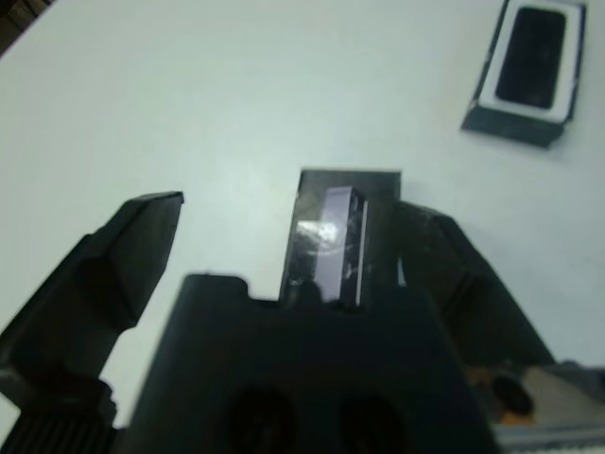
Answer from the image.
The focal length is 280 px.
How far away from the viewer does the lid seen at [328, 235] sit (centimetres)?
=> Maybe 14.2 centimetres.
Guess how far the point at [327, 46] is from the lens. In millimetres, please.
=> Around 230 millimetres.
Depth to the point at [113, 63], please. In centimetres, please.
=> Somewhere near 30.3 centimetres.
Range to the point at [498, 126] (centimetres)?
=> That's 15.9 centimetres.
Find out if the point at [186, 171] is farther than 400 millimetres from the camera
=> No.
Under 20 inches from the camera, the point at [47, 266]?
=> Yes.
